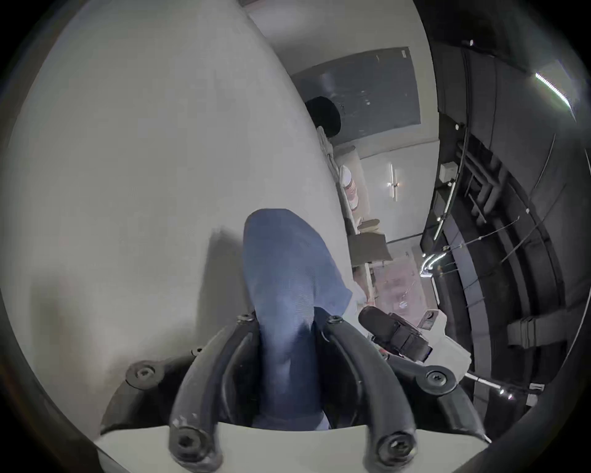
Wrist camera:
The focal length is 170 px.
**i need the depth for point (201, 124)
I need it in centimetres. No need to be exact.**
I'd say 12 cm.

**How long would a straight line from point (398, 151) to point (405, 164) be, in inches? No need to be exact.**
Around 16 in.

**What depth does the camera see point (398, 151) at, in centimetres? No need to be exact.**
Approximately 281 cm.

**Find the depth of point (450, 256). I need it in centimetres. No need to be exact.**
Maybe 363 cm.

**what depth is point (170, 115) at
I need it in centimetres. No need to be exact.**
Roughly 8 cm.

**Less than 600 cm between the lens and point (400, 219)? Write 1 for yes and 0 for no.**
1

